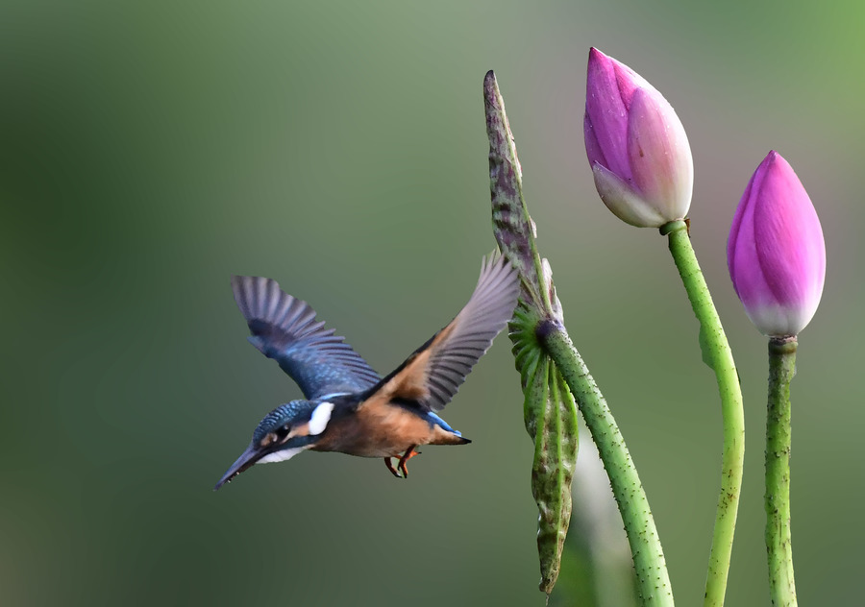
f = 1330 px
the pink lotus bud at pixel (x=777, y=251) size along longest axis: 0.09 m
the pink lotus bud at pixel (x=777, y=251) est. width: 0.05 m
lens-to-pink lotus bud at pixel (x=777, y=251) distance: 0.66 m
